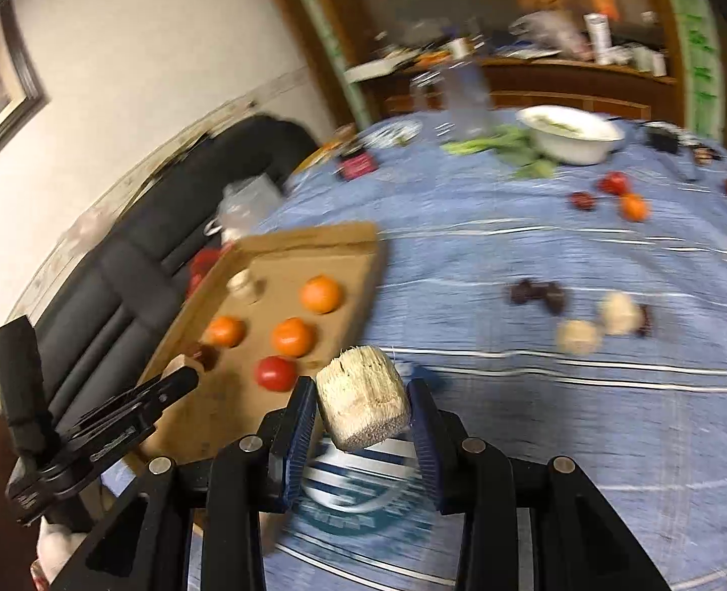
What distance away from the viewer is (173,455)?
0.734ft

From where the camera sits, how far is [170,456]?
0.223 metres

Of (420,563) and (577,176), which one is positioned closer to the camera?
(420,563)

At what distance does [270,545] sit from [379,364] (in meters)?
0.157

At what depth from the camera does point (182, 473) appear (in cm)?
6.2

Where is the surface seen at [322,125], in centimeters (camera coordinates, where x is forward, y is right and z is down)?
(154.6, -22.4, -95.9)

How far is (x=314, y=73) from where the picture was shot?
1.190 meters

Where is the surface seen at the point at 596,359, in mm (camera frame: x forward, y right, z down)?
(169, 165, 43)

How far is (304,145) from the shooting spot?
4.147 feet

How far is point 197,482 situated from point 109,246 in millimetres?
1182

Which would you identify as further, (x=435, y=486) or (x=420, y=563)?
(x=420, y=563)

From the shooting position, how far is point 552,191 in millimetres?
300

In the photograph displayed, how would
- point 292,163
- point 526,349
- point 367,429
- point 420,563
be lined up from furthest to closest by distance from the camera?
point 292,163
point 526,349
point 420,563
point 367,429

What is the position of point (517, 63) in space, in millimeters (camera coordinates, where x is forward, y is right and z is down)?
(639, 456, -691)

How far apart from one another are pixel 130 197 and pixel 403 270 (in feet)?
4.135

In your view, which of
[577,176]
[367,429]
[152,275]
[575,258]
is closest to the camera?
[367,429]

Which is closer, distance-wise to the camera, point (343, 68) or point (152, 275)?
point (152, 275)

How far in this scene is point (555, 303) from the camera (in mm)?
199

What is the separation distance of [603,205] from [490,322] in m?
0.214

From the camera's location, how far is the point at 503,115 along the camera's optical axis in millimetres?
502

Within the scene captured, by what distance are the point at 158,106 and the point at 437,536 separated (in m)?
1.553

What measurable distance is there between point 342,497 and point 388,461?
0.040m

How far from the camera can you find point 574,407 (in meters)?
0.156
